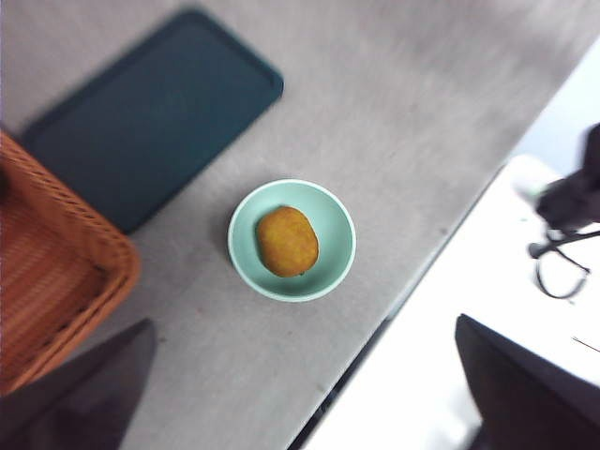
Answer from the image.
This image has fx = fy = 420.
The small oval orange-brown fruit is how far from the camera? Reply in plain English.
The z-distance from the camera to the small oval orange-brown fruit is 411 millimetres.
I'm about to grab the small oval orange-brown fruit. How wide is it? Reply in plain English.
In reality, the small oval orange-brown fruit is 58 millimetres wide.
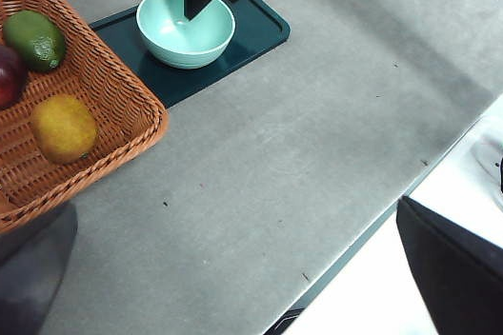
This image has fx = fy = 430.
The green fruit seen at (29, 32) is how far from the camera? Reply in plain English.
The z-distance from the camera to the green fruit seen at (29, 32) is 472 millimetres.
I'm about to grab the green fruit seen at (29, 32). How wide is it? Reply in plain English.
In reality, the green fruit seen at (29, 32) is 49 millimetres wide.
